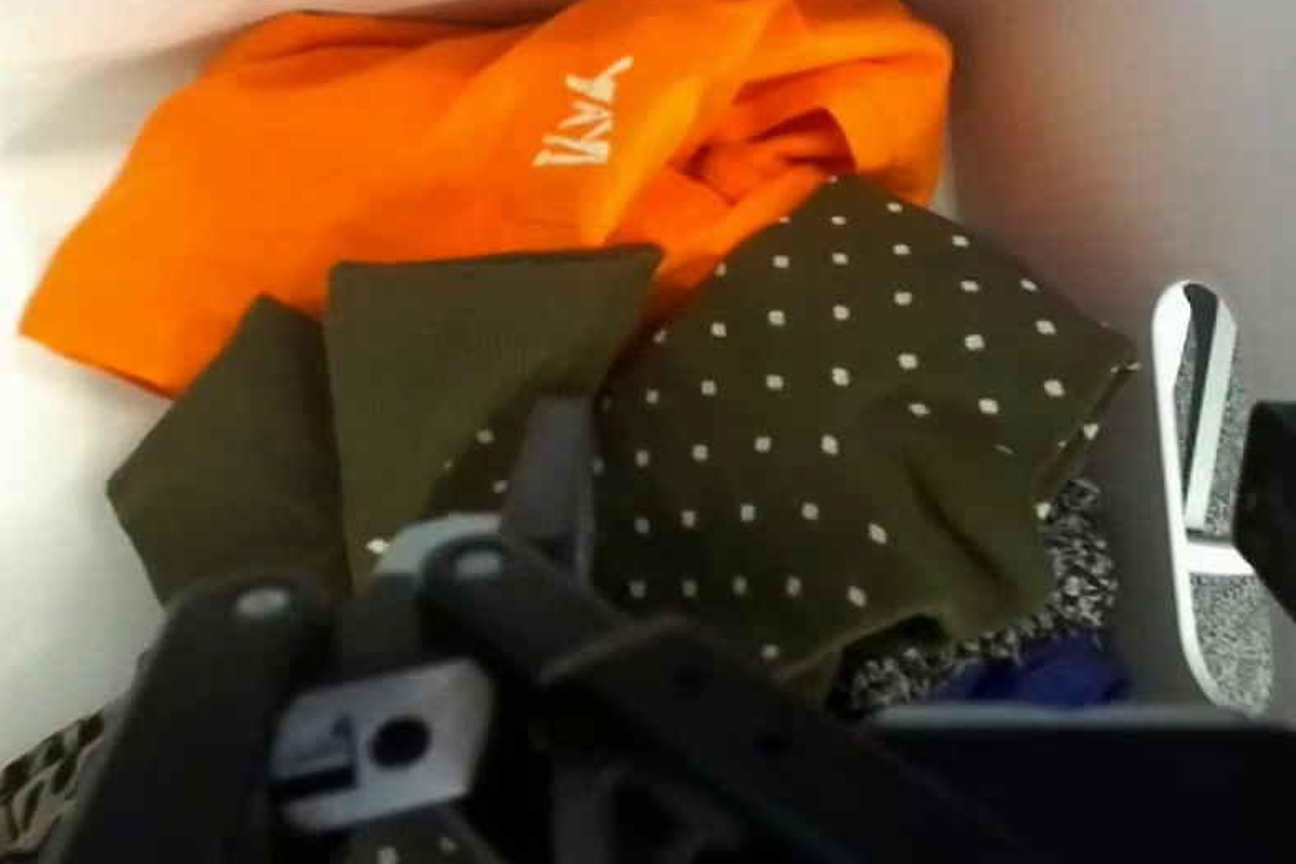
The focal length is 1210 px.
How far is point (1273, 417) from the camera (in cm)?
15.2
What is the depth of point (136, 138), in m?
0.325
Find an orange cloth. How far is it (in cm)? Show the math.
Pixel: (406, 151)
Edges: (66, 235), (951, 68)
Span in pixels = √((951 − 66)² + (235 − 68)²) = 901 px
Physical span ≈ 22.2 cm
Depth = focal length × physical span / span in pixels = 1210 × 22.2 / 901 = 29.8 cm
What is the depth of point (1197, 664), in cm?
28.8
